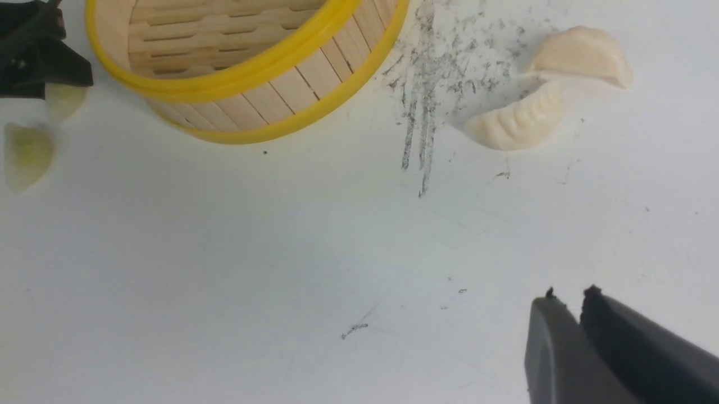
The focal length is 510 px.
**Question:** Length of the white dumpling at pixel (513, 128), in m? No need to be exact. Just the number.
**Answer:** 0.05

